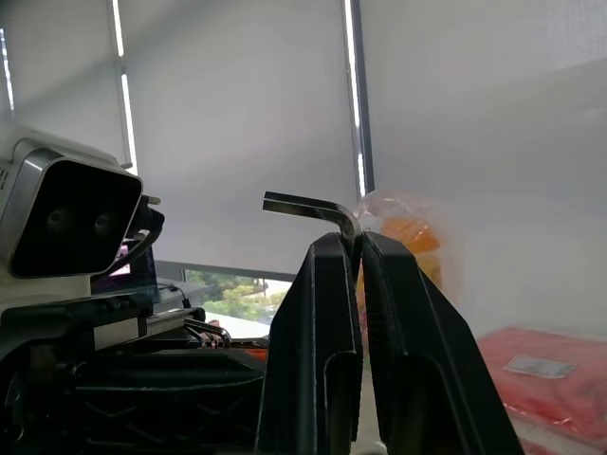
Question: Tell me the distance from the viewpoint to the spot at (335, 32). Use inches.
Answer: 34.4 inches.

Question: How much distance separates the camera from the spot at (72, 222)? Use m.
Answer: That's 0.122 metres.

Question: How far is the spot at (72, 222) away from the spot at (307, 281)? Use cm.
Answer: It's about 9.1 centimetres.

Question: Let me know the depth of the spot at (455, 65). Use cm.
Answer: Depth: 72.3 centimetres.

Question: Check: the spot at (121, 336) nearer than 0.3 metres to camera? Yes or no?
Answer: yes

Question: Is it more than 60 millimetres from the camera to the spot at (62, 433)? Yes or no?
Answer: yes

